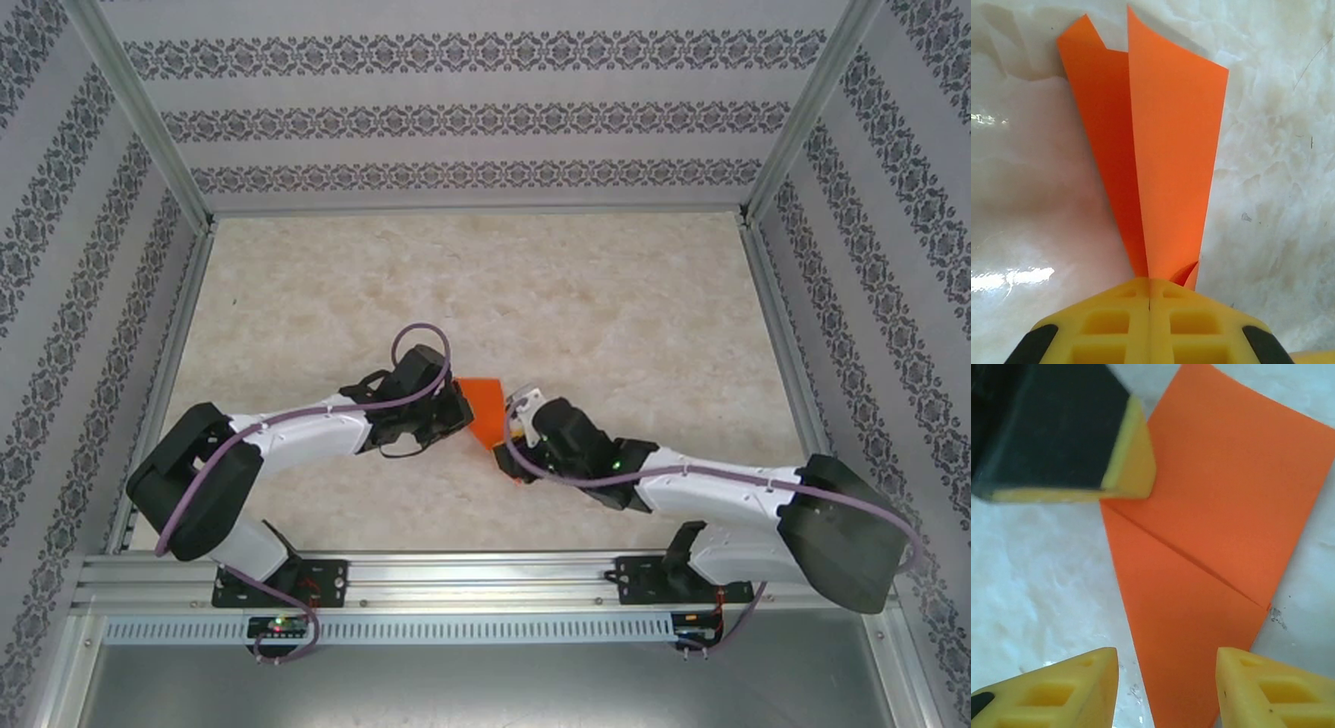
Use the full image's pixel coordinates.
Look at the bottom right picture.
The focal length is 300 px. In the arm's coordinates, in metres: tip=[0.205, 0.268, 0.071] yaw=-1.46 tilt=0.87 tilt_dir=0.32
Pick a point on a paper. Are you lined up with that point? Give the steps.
Paper: at (1227, 516)
Where the gripper would land if it went straight down: (1194, 665)
Gap right in the picture ≈ 0.022 m
Gap up in the picture ≈ 0.070 m
Picture right, in the arm's axes = (cos(yaw), sin(yaw)) = (cos(-1.46), sin(-1.46)) = (0.111, -0.994)
Picture up, in the arm's axes = (-sin(yaw), cos(yaw)) = (0.994, 0.111)
Move = gap right × picture right + gap up × picture up = 0.022 × (0.111, -0.994) + 0.070 × (0.994, 0.111) = (0.072, -0.014) m
Target = tip + move = (0.205, 0.268) + (0.072, -0.014) = (0.277, 0.254) m
Distance to move = √(0.072² + (-0.014)²) = 0.073 m
Lined up (within 0.02 m)? 0.073 ≥ 0.02, so no
